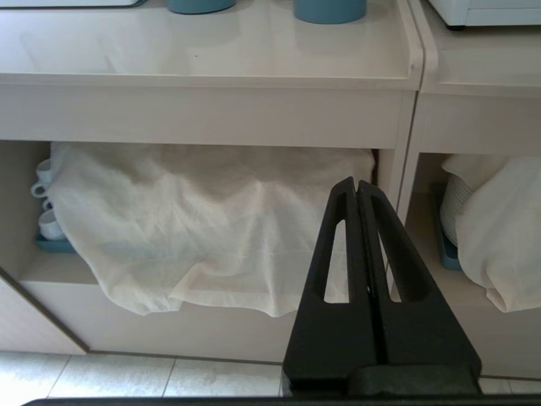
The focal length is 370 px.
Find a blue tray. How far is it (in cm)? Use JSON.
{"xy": [448, 250], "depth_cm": 82.3}
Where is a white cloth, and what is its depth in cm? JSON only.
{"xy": [190, 219], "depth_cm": 76.1}
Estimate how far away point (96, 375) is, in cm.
105.0
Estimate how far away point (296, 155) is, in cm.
74.9
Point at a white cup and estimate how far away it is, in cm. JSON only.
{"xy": [49, 227], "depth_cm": 84.0}
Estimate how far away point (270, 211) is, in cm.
72.7
